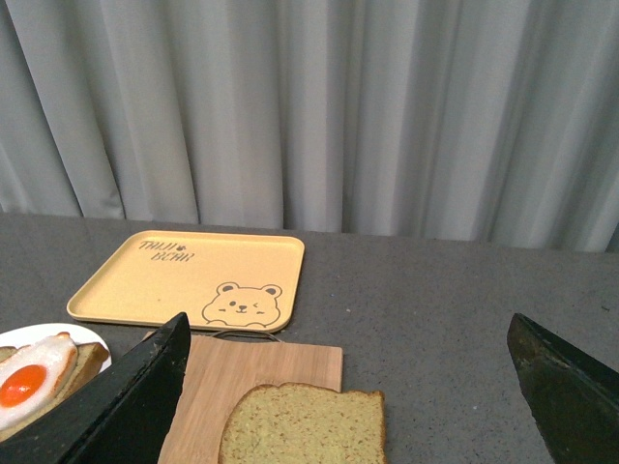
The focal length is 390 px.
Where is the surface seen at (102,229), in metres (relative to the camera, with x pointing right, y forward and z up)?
(-0.397, 0.731, 0.014)

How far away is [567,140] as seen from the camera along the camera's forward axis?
23.05 inches

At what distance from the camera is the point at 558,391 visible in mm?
81

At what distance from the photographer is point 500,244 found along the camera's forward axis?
0.725m

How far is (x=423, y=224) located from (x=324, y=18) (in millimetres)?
400

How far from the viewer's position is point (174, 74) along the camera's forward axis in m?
0.621

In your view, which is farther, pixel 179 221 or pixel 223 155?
pixel 179 221

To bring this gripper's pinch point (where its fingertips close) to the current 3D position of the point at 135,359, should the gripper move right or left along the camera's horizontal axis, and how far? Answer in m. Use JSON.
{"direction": "left", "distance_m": 0.044}

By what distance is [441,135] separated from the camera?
0.652 metres

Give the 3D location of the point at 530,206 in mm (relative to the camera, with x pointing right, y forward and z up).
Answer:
(380, 660, 53)

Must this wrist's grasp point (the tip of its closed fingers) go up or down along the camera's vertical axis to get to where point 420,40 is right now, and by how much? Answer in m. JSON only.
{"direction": "up", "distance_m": 0.309}

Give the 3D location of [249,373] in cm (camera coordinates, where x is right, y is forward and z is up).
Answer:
(-6.7, 42.4, -15.1)

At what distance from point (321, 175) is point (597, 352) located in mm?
462

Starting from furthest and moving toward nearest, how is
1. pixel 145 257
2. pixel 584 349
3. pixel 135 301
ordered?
pixel 145 257
pixel 135 301
pixel 584 349

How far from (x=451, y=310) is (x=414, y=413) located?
0.180m

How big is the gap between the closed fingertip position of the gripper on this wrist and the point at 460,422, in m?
0.359

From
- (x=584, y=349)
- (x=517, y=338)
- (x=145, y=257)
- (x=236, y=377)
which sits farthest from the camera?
(x=145, y=257)

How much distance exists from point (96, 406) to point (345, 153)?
638 mm

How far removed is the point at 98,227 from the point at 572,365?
2.648 ft

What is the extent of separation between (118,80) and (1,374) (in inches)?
17.46

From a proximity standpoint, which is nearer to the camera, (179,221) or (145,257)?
(145,257)

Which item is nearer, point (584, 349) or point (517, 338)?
point (517, 338)

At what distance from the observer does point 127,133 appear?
66.3 centimetres

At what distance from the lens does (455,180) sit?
26.18 inches

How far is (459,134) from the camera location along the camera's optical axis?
0.630 meters

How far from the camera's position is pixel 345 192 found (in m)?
0.716

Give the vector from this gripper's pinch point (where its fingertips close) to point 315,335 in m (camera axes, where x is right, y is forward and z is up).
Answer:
(-0.001, 0.391, -0.104)
